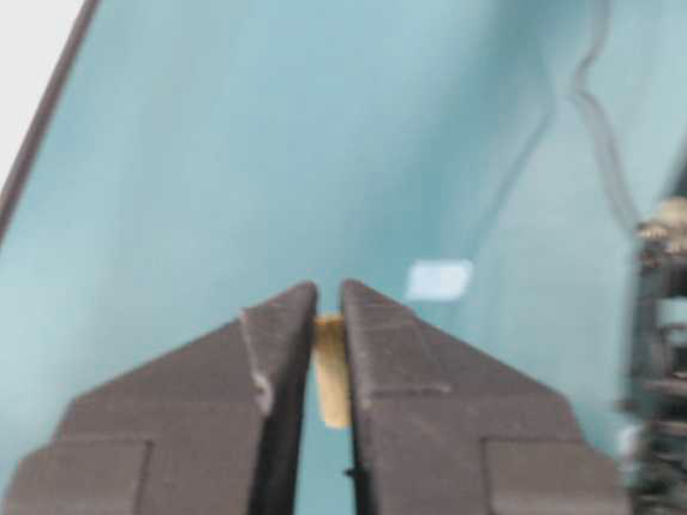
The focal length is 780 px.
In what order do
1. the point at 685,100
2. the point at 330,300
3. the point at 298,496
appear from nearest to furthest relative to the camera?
the point at 298,496 → the point at 330,300 → the point at 685,100

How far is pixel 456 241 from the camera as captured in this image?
380 millimetres

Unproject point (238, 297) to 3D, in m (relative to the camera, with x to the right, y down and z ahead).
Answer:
(-0.050, 0.019, 0.368)

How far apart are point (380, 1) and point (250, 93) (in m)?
0.094

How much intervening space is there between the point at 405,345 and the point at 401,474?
0.114 feet

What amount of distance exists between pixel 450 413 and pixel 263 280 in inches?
11.46

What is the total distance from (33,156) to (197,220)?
0.097 metres

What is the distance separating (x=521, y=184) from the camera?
15.51 inches

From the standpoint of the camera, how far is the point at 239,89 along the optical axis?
420 mm

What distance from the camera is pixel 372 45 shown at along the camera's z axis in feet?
1.421

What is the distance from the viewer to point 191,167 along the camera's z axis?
1.310 feet

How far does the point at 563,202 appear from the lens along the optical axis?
38.9 cm

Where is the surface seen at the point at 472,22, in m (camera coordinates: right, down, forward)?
(0.072, -0.131, 0.439)

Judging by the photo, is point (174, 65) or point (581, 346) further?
point (174, 65)

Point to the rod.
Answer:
(334, 382)

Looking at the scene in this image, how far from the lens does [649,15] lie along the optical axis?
0.439 metres

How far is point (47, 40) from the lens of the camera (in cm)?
43.5

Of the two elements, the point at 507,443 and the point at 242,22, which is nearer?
the point at 507,443
